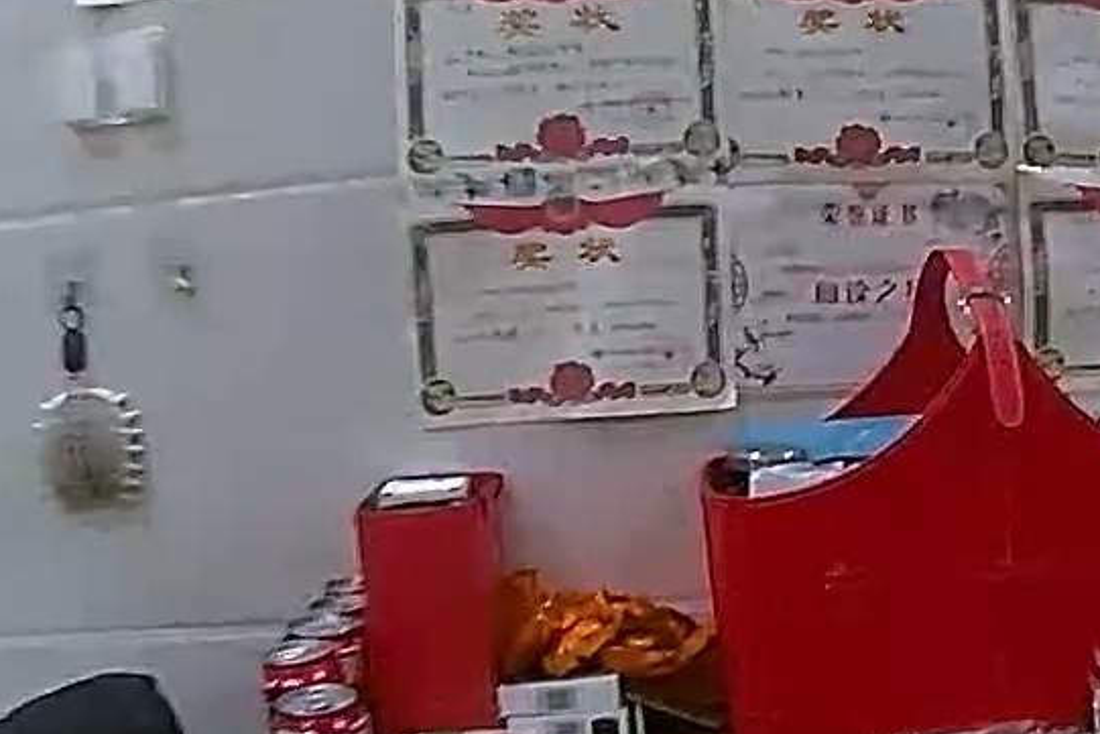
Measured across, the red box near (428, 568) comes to 10.8 cm.
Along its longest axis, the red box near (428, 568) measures 18.0 cm.
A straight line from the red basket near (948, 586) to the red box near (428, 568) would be 40.1 cm long.
